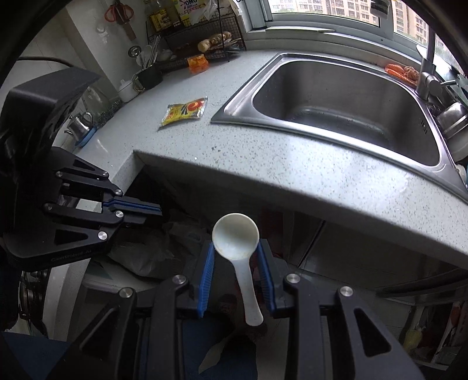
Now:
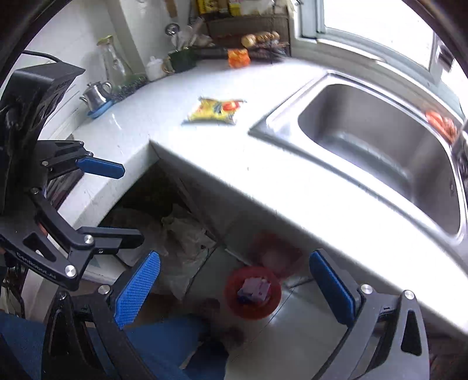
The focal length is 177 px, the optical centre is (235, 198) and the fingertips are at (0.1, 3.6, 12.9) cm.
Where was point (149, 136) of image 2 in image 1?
[133, 147]
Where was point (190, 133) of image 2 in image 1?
[165, 136]
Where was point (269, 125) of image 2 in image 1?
[227, 112]
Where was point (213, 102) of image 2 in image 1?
[180, 106]
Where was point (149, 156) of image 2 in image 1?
[135, 163]
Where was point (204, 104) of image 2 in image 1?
[173, 109]
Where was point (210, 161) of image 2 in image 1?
[183, 151]
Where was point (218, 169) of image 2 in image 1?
[194, 156]
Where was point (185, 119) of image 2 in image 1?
[159, 126]
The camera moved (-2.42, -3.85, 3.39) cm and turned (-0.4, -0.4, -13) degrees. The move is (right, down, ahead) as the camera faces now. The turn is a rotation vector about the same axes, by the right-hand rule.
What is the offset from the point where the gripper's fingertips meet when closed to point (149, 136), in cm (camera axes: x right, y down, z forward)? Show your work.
In image 1: (133, 147)
Lens distortion: too large to triangulate
Estimated depth ≈ 25.1 cm
Right of the camera ≈ -13.9 cm
Down from the camera ≈ -10.1 cm
From the fingertips = (right, down, depth) − fingertips = (-13.9, -10.1, 25.1) − (0.1, 3.6, 12.9) = (-14.0, -13.7, 12.2) cm
Would closing now pinch that exact spot? no
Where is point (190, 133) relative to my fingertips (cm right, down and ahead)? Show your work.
In image 1: (165, 136)
Lens distortion: too large to triangulate
Estimated depth ≈ 23.4 cm
Right of the camera ≈ -6.3 cm
Down from the camera ≈ -9.2 cm
From the fingertips = (right, down, depth) − fingertips = (-6.3, -9.2, 23.4) − (0.1, 3.6, 12.9) = (-6.4, -12.8, 10.5) cm
Would closing now pinch that exact spot? no
